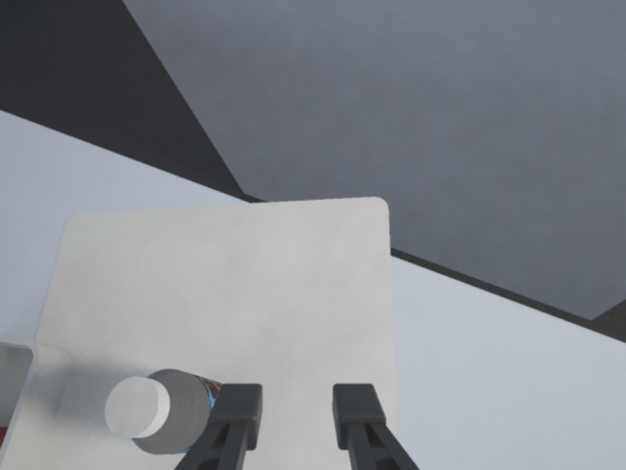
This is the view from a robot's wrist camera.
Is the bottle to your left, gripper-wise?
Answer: yes
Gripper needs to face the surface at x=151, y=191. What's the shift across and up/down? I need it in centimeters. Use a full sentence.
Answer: Lining up the fingers on the surface at x=151, y=191 means moving them 14.2 centimeters to the left and 5.4 centimeters up.
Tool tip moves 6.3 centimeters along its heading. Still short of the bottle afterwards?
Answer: yes
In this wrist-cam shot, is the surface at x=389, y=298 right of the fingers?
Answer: yes
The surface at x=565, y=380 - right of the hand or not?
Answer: yes
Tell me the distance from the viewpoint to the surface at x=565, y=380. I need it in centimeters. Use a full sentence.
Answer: In camera coordinates, the surface at x=565, y=380 has a depth of 32.1 centimeters.
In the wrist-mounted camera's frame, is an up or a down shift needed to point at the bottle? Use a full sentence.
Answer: Judging by the wrist camera, the tool tip reaches alignment with the bottle by moving down.
